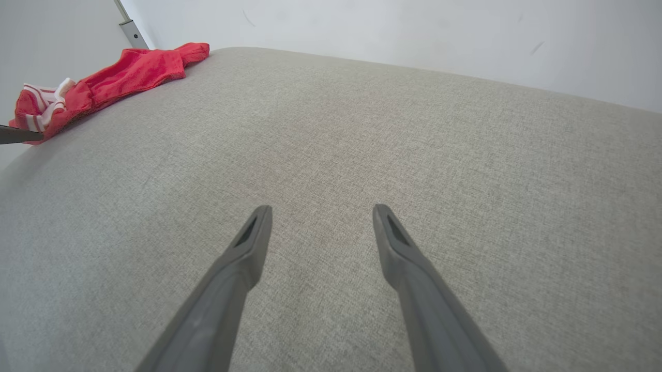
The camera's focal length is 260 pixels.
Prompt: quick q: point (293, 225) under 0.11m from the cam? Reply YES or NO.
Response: NO

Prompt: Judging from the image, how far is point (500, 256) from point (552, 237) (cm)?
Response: Roughly 3.1cm.

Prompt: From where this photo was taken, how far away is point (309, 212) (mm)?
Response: The depth is 160mm.

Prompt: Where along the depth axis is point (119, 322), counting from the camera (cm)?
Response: I'd estimate 14.3cm.

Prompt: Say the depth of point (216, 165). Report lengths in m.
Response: Around 0.203m.

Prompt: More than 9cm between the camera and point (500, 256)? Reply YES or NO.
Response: YES

